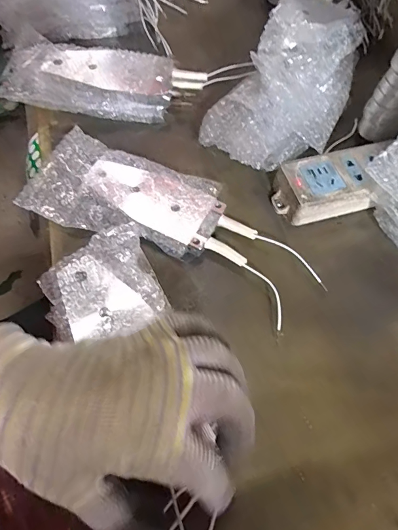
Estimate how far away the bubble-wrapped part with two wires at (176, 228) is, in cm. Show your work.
Edge pixels: (50, 155), (326, 289)
Physical size ≈ 26.9 cm
Size in pixels = sqrt((326 - 50)^2 + (289 - 155)^2) = 307 px
Focal length ≈ 380 px
Depth = focal length * physical size / size in pixels = 380 * 26.9 / 307 = 33.3 cm
